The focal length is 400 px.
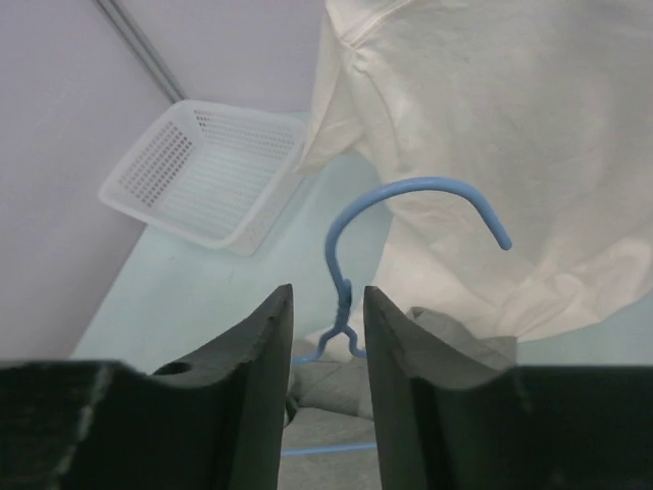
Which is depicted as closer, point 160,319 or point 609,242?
point 609,242

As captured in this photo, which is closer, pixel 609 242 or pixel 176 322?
pixel 609 242

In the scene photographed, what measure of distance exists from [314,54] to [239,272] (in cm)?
39.9

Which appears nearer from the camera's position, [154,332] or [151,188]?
[154,332]

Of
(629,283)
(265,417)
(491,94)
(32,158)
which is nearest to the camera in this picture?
(265,417)

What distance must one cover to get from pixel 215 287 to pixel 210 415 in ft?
2.09

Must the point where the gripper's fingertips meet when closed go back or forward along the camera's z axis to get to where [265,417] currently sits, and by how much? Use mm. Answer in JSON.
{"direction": "back", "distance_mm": 68}

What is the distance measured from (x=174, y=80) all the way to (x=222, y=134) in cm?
16.6

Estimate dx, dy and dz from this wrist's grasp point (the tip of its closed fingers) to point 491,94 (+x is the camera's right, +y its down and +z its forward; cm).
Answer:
(13.3, -14.3, 17.6)

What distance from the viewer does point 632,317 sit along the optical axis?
1.516 feet

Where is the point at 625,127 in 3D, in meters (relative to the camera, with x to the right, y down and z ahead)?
(0.246, -0.101, 0.328)

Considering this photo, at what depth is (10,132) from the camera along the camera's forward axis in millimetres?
599

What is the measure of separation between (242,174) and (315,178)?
15.7 centimetres

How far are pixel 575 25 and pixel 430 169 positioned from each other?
167 millimetres

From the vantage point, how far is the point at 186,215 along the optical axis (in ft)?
2.50

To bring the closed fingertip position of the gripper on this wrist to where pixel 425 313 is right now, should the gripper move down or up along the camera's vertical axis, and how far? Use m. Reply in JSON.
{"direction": "down", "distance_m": 0.066}

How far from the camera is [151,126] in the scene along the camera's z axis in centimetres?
76.1

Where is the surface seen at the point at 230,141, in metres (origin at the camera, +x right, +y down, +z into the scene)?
(-0.205, -0.215, 0.807)

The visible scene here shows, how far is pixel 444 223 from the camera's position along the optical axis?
452 mm

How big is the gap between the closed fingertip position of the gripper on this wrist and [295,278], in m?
0.48

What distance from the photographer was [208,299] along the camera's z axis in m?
0.65

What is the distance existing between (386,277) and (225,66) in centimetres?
52.3

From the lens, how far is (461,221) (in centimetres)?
44.4

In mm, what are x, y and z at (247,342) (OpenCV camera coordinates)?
(-19, 21, 89)

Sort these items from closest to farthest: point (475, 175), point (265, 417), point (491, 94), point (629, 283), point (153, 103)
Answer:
point (265, 417)
point (491, 94)
point (475, 175)
point (629, 283)
point (153, 103)

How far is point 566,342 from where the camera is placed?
46.9 cm

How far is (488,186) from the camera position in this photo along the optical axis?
1.323ft
